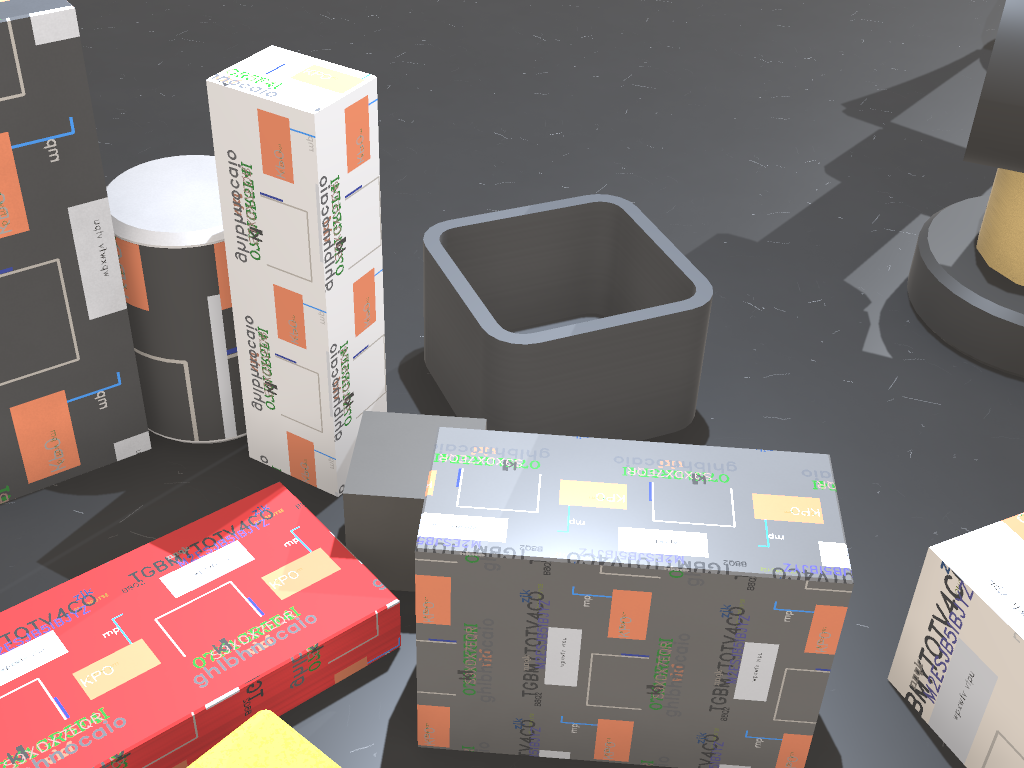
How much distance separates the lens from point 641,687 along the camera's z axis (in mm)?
436

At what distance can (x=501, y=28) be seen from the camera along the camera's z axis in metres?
0.983

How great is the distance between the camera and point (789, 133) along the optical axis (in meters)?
0.859

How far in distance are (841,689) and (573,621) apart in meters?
0.132

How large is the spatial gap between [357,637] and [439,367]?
17.6 cm

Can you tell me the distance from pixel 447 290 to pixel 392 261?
14.1 cm

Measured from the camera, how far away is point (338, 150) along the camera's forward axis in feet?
1.566

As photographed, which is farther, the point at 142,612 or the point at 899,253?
the point at 899,253

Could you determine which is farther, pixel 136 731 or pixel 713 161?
pixel 713 161

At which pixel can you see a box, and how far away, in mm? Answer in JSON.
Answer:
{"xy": [626, 599], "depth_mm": 412}

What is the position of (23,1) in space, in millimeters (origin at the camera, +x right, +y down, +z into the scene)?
(-173, -135, 465)

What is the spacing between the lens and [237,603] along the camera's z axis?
1.576 ft

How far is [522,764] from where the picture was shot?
0.460m

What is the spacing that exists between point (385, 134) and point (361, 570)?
41.4 centimetres

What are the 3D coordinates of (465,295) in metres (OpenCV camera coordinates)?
(-0.020, -0.038, 0.570)

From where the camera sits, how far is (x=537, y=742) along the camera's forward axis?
18.01 inches

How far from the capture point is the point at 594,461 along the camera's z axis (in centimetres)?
44.1

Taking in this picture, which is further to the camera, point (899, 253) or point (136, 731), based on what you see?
point (899, 253)
